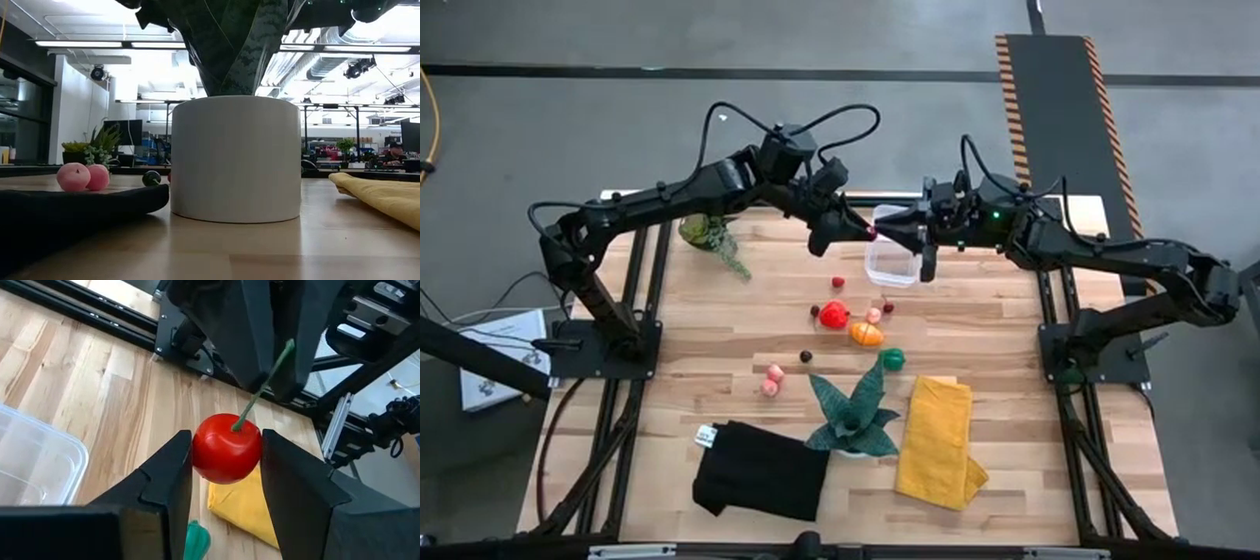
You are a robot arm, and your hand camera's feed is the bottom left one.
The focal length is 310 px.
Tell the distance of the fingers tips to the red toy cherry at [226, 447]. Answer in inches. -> 0.5 inches in a straight line.
